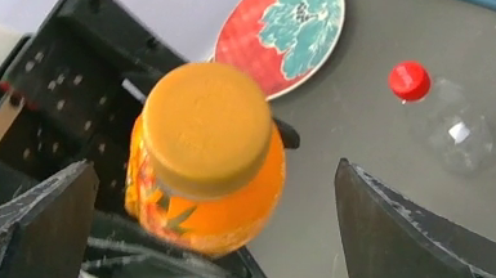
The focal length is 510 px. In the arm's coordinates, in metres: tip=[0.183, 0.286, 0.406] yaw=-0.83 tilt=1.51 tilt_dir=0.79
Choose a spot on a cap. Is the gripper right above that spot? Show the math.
Cap: at (410, 83)
Where the gripper would land: (231, 181)
Error right in the image ≈ 0.013 m
Error up in the image ≈ 0.171 m
Image right, in the arm's axes = (cos(yaw), sin(yaw)) = (cos(-0.83), sin(-0.83)) = (0.675, -0.738)
Image up, in the arm's axes = (-sin(yaw), cos(yaw)) = (0.738, 0.675)
Move = error right × image right + error up × image up = 0.013 × (0.675, -0.738) + 0.171 × (0.738, 0.675) = (0.135, 0.106) m
New position = tip + move = (0.183, 0.286) + (0.135, 0.106) = (0.318, 0.392) m
Length of the move = √(0.135² + 0.106²) = 0.172 m
Lined up (within 0.02 m)? 0.172 ≥ 0.02, so no
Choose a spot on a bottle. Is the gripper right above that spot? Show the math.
Bottle: at (443, 121)
Where the gripper would land: (231, 181)
Error right in the image ≈ 0.019 m
Error up in the image ≈ 0.164 m
Image right, in the arm's axes = (cos(yaw), sin(yaw)) = (cos(-0.83), sin(-0.83)) = (0.675, -0.738)
Image up, in the arm's axes = (-sin(yaw), cos(yaw)) = (0.738, 0.675)
Move = error right × image right + error up × image up = 0.019 × (0.675, -0.738) + 0.164 × (0.738, 0.675) = (0.134, 0.097) m
New position = tip + move = (0.183, 0.286) + (0.134, 0.097) = (0.317, 0.383) m
Length of the move = √(0.134² + 0.097²) = 0.165 m
Lined up (within 0.02 m)? 0.165 ≥ 0.02, so no
